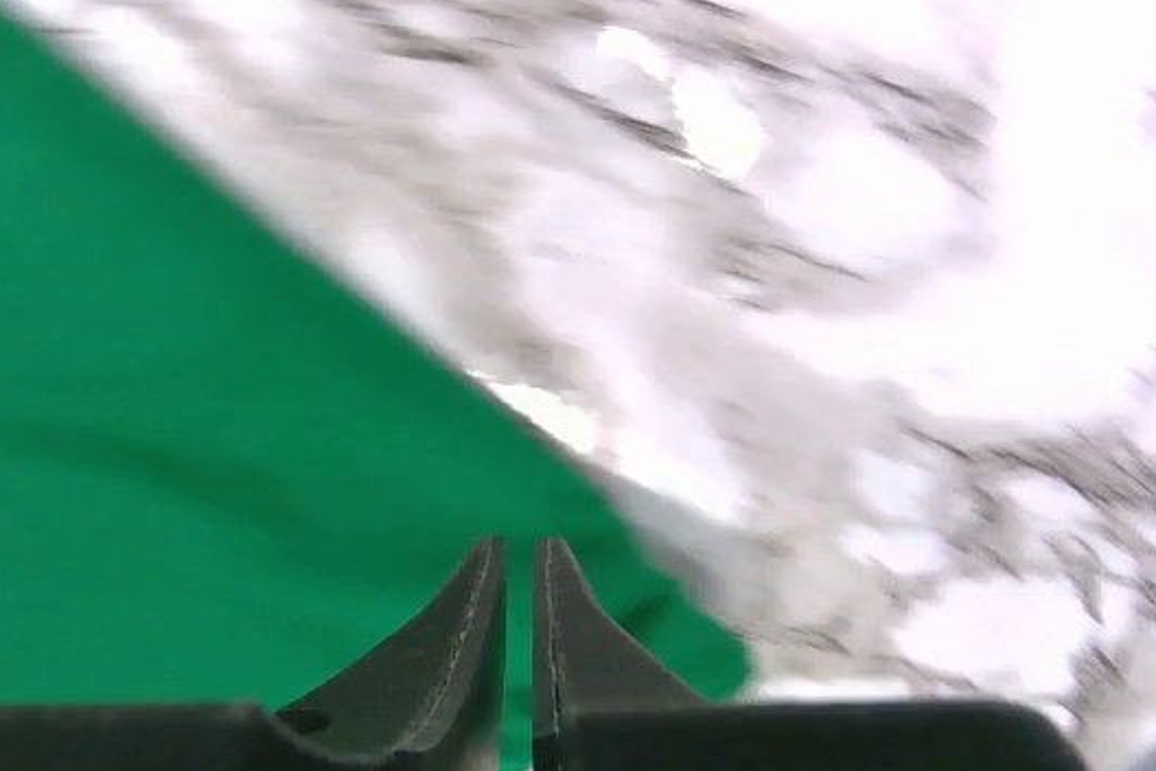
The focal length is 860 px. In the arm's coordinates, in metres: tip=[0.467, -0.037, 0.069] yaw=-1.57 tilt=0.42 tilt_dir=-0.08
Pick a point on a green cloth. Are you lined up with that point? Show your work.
Green cloth: pixel (158, 472)
Spot straight below the gripper: (519, 437)
Error right in the image ≈ -0.082 m
Error up in the image ≈ -0.007 m
Image right, in the arm's axes = (cos(yaw), sin(yaw)) = (cos(-1.57), sin(-1.57)) = (0.001, -1.000)
Image up, in the arm's axes = (-sin(yaw), cos(yaw)) = (1.000, 0.001)
Move = error right * image right + error up * image up = -0.082 * (0.001, -1.000) + (-0.007) * (1.000, 0.001) = (-0.007, 0.082) m
Target = tip + move = (0.467, -0.037) + (-0.007, 0.082) = (0.460, 0.045) m
Length of the move = sqrt((-0.007)^2 + 0.082^2) = 0.082 m
Lined up (within 0.02 m)? 0.082 >= 0.02, so no
